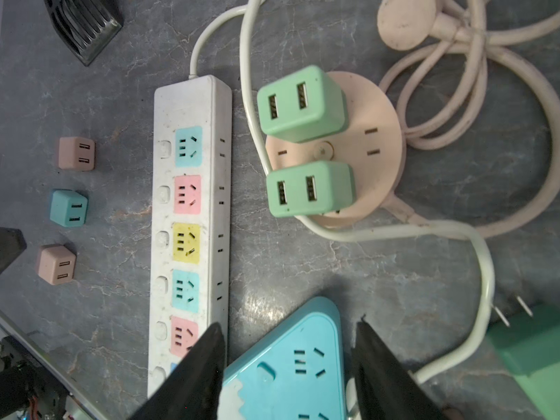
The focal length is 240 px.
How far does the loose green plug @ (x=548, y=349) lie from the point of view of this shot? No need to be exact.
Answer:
13 centimetres
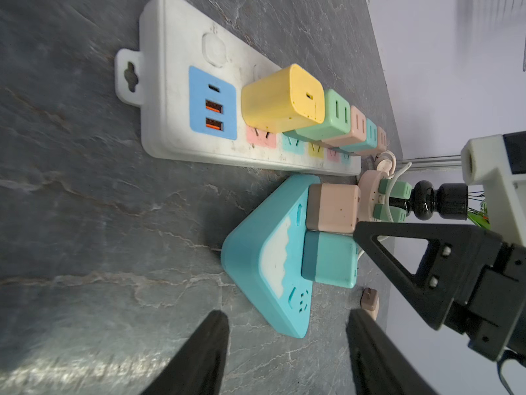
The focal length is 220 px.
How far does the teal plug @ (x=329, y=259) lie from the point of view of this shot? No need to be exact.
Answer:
19 centimetres
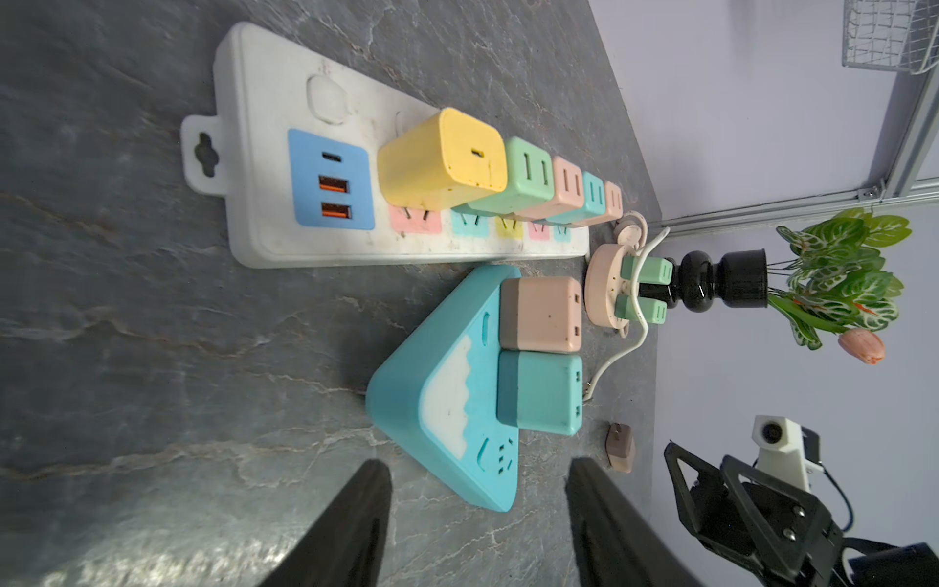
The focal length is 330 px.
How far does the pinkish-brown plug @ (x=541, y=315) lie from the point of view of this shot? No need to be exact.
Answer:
19 centimetres
